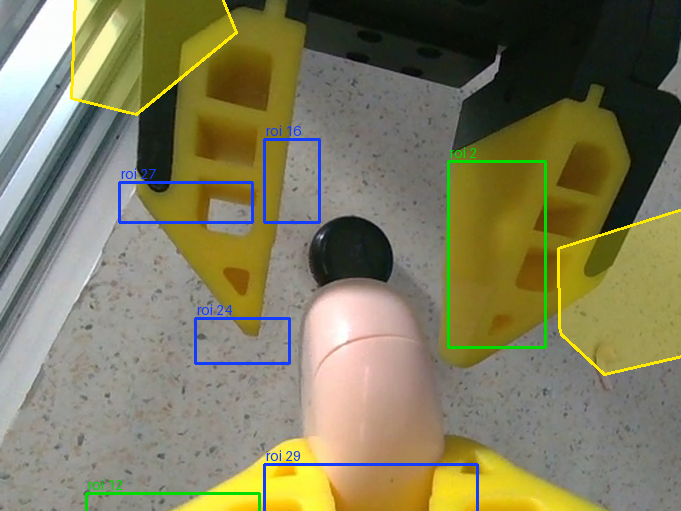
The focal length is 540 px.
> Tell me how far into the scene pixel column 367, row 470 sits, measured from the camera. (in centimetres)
7.4cm
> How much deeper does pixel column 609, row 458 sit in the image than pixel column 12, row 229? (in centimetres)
7.2cm
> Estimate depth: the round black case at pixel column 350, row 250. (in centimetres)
30.2cm
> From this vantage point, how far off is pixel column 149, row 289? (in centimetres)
28.3cm
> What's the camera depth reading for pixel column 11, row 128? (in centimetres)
28.2cm
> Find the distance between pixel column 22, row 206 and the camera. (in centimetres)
27.5cm
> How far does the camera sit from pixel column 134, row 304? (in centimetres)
27.9cm
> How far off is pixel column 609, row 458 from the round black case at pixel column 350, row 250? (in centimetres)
23.0cm
